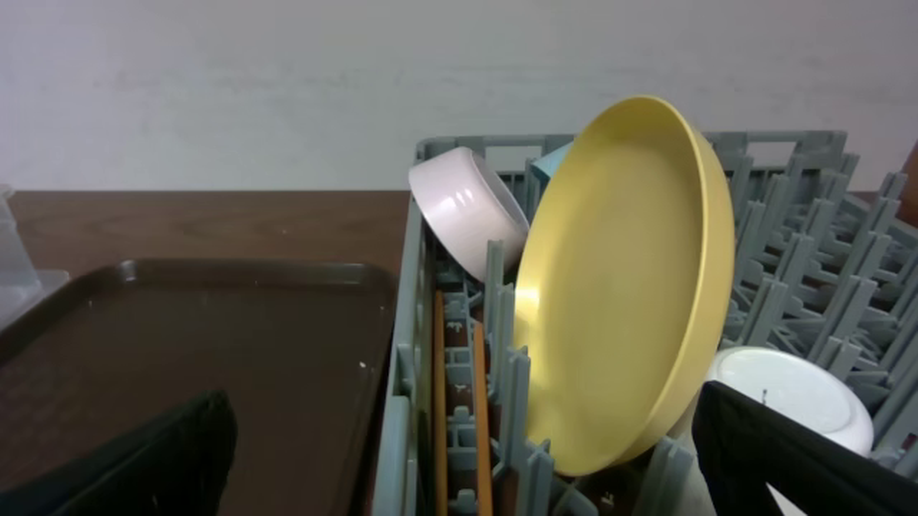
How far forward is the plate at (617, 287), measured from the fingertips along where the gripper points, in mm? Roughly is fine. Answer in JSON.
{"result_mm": 154}

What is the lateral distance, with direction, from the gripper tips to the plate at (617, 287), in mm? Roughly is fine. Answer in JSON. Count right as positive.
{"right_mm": 88}

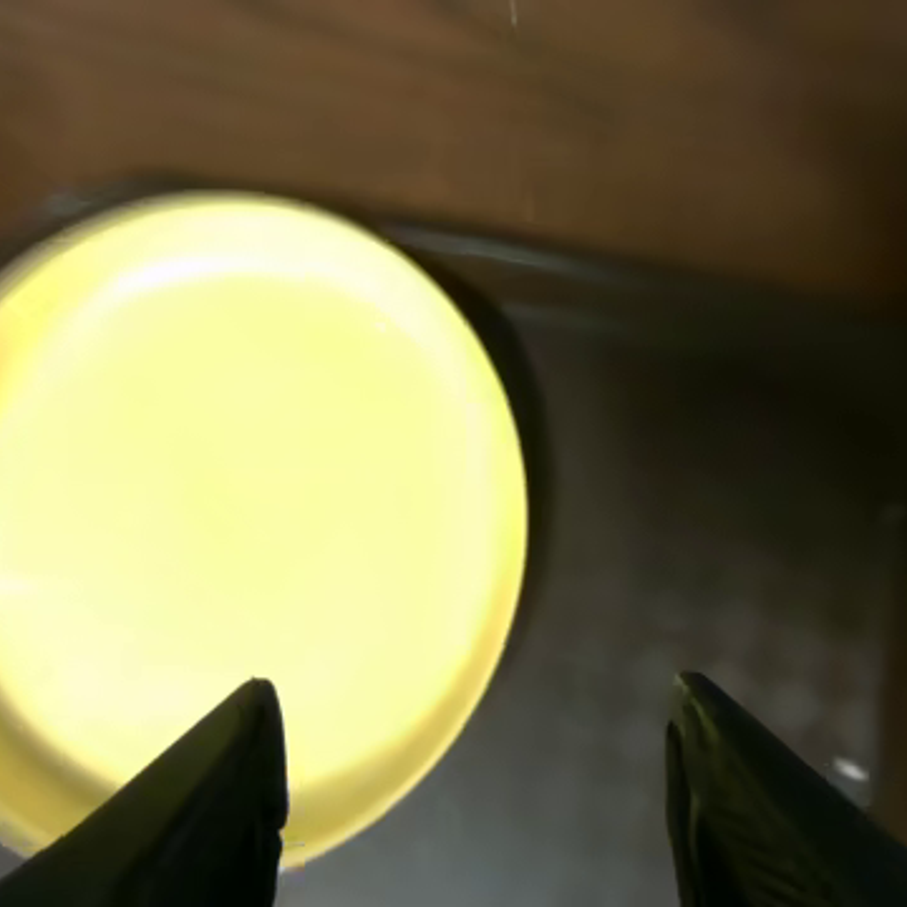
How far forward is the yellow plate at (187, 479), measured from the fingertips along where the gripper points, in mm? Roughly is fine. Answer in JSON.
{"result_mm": 146}

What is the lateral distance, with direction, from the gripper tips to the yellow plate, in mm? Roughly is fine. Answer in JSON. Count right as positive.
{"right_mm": -82}

